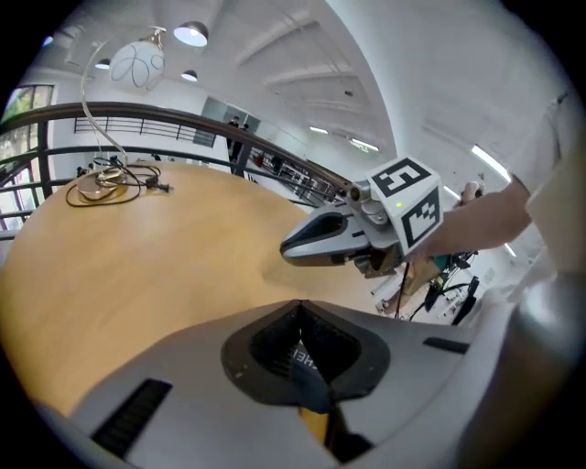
Question: depth from camera for the spot at (267, 169)
Answer: ~15.0 feet

Question: I'd like the distance from the camera to the spot at (331, 181).
Answer: ~5.1 feet

Question: What's the distance from my viewpoint to the spot at (179, 138)?
Answer: ~11.1 feet

Question: What's the length of the vector from the spot at (267, 169) to the spot at (349, 128)?
Answer: ~10.7 feet

Question: Estimate the distance between the camera and the spot at (349, 128).
Answer: ~13.1 feet

Question: depth of the spot at (265, 133)
Answer: ~16.3 feet

Question: distance between the spot at (208, 122) and the spot at (179, 138)?
Answer: ~17.1 feet

Question: Distance of the spot at (170, 287) from the lens?
Answer: ~0.5 feet

